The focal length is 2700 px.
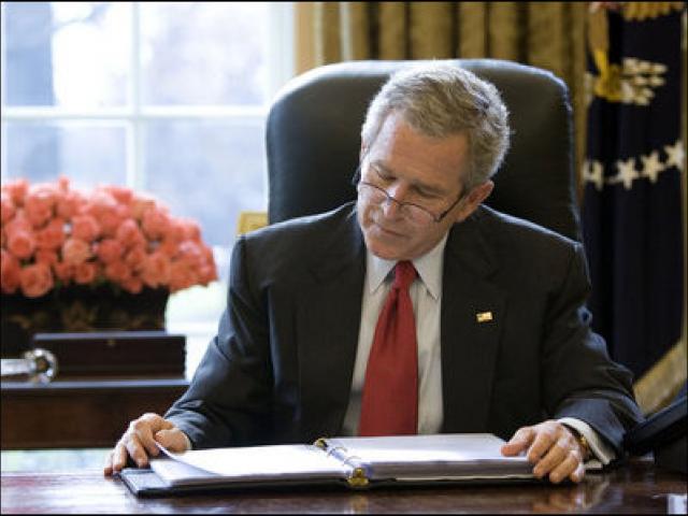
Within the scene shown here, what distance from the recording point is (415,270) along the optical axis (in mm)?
4687

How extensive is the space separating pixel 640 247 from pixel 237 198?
139 centimetres

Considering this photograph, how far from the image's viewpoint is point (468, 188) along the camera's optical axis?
15.1ft

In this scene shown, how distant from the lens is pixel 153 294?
21.2 ft

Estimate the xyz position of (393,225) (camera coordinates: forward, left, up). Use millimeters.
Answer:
(4453, -82, 54)

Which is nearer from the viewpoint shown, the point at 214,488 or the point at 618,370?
the point at 214,488

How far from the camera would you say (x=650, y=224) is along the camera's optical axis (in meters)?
7.64

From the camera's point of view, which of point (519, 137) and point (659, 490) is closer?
point (659, 490)

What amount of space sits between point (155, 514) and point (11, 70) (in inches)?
208

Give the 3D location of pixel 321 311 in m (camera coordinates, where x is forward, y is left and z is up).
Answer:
(4.65, 0.04, -0.09)

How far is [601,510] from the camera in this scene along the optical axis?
3.17 metres

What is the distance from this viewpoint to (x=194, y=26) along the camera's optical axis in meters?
8.30

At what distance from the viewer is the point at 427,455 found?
3.55 metres

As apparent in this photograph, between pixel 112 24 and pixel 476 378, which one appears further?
pixel 112 24

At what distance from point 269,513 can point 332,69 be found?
2.30 meters

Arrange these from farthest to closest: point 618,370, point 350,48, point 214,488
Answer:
point 350,48, point 618,370, point 214,488

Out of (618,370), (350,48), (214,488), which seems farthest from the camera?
(350,48)

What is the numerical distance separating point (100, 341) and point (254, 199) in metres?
2.33

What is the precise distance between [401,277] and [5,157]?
3.74 m

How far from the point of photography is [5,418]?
573 centimetres

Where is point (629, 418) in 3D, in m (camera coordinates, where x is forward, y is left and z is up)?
(4.26, -0.45, -0.25)

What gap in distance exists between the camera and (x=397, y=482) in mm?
3426

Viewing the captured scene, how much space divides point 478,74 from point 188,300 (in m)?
3.28
